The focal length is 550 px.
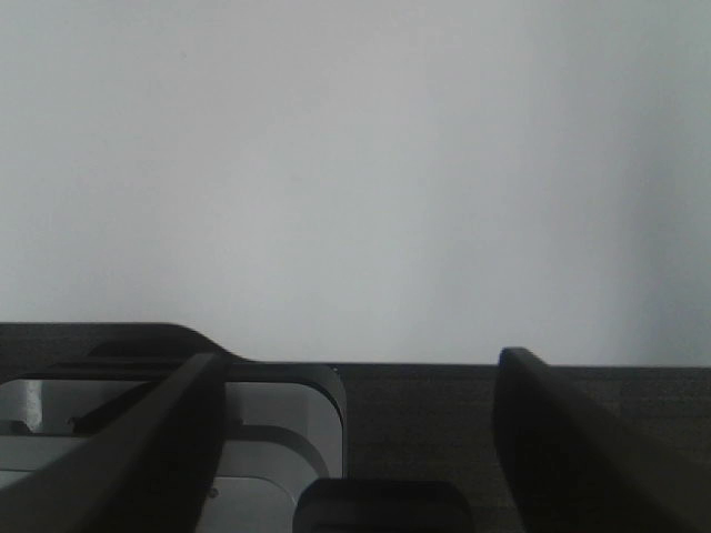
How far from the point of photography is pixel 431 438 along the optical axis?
1.171m

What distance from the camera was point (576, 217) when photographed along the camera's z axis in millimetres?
315

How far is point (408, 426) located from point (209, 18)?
1.006 m

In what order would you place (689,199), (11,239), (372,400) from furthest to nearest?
1. (372,400)
2. (11,239)
3. (689,199)

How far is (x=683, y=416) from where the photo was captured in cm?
113.1

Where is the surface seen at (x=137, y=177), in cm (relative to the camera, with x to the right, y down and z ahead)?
(-13.1, -4.2, 33.5)

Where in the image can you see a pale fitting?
[267, 443]

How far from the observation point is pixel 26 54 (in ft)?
1.110

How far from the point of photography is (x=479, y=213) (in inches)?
12.56

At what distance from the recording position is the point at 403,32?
32.0 cm

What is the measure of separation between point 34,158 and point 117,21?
0.315 ft

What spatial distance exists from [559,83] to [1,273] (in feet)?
1.146

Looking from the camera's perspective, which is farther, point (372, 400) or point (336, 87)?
point (372, 400)

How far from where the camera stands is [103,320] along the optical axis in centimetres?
34.0

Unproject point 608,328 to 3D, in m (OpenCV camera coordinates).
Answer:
(0.142, 0.045, 0.315)

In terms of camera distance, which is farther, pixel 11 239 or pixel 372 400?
pixel 372 400

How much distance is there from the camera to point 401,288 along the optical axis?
0.324 meters

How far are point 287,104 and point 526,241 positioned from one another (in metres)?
0.159
